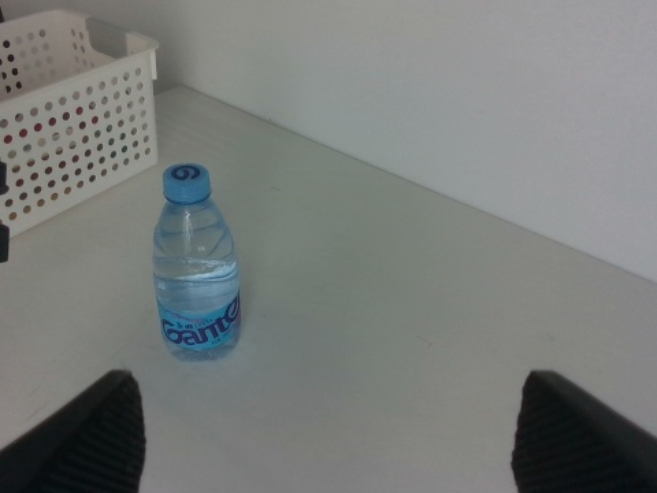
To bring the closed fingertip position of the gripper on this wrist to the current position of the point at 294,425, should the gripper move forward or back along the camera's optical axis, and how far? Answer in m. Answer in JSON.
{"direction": "forward", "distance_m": 0.341}

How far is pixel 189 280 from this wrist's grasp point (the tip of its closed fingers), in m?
0.33

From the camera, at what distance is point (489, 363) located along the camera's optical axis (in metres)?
0.53

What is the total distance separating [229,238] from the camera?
452 millimetres

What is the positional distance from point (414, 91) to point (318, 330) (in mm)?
294

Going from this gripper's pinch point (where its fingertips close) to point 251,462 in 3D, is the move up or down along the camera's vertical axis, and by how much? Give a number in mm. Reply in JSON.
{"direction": "down", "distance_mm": 119}

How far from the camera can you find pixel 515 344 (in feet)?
1.79

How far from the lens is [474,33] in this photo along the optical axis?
604mm

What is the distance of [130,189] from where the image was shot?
69.9cm

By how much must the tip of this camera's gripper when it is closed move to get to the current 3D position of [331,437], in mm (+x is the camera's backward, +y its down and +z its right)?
(-336, 107, 2)

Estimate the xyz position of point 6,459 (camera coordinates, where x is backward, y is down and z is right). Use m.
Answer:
(-0.081, 0.029, -0.043)

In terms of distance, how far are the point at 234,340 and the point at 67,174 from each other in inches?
10.72

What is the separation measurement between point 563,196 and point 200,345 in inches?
15.54

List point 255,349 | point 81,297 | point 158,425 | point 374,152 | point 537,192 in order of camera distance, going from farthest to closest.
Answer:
point 374,152 → point 537,192 → point 81,297 → point 255,349 → point 158,425

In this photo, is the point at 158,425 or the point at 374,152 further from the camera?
the point at 374,152

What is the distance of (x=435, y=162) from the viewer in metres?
0.71

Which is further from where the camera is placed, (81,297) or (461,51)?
(461,51)

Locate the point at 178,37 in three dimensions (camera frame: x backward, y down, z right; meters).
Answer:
(-0.853, -0.290, -0.209)

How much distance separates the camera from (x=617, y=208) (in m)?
0.61

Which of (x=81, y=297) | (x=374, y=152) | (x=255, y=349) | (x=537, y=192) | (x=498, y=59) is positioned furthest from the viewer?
(x=374, y=152)

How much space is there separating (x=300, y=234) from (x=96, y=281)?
21.0cm

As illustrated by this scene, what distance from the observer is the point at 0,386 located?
0.47 metres

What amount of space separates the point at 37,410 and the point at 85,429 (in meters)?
0.41

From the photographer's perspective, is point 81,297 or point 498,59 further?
point 498,59

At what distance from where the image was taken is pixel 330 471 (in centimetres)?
43.1

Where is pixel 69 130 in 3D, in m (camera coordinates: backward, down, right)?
(-0.604, -0.115, -0.258)

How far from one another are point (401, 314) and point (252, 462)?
200mm
